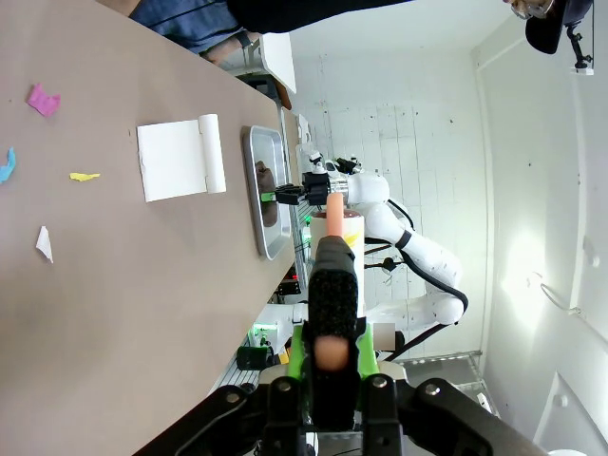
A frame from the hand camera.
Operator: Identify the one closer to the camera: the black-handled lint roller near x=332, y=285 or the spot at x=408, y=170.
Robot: the black-handled lint roller near x=332, y=285
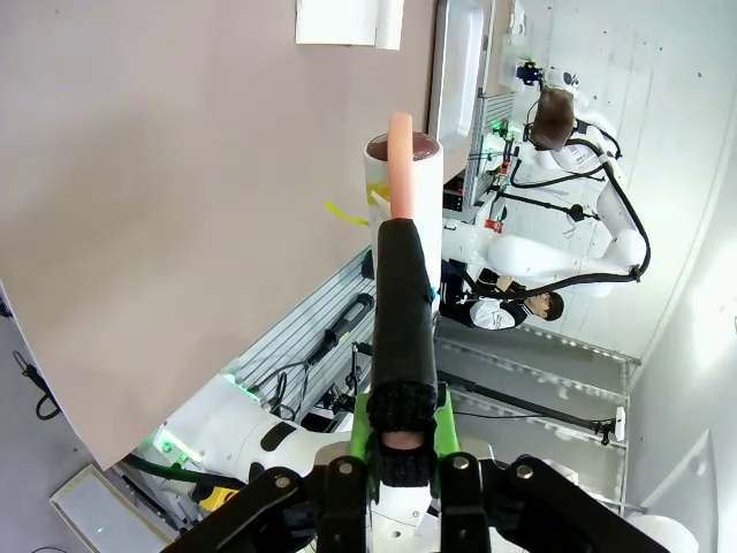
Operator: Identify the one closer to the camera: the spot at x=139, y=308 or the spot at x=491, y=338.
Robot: the spot at x=139, y=308
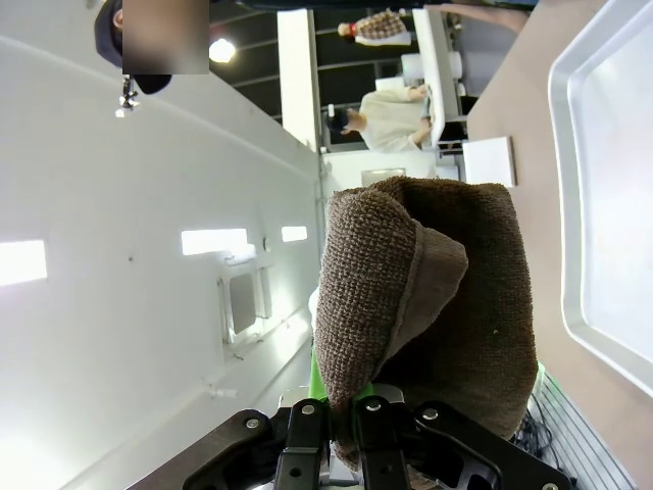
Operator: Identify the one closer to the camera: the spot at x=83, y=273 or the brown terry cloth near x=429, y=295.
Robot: the brown terry cloth near x=429, y=295
